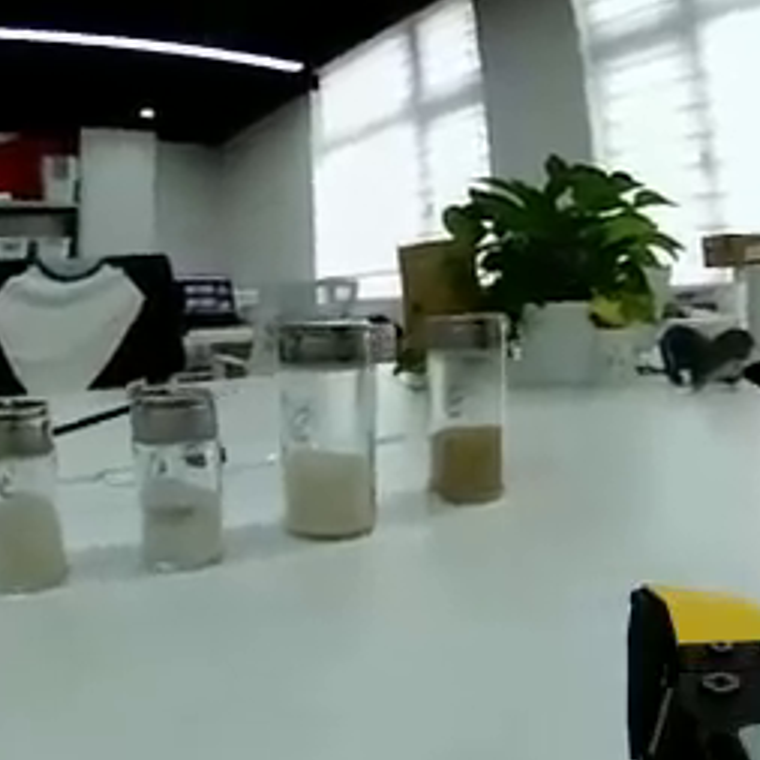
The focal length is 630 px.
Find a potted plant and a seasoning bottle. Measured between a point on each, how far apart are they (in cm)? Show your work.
Potted plant: at (566, 250), depth ≈ 89.8 cm
Seasoning bottle: at (325, 386), depth ≈ 33.8 cm
Gap in the image plane ≈ 42.7 cm
Depth gap = 89.8 − 33.8 = 56.0 cm
Total distance = √(gap in the image plane² + depth gap²) = √(42.7² + 56.0²) = 70.4 cm
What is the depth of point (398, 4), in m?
3.540
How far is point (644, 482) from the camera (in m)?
0.395
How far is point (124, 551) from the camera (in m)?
0.329
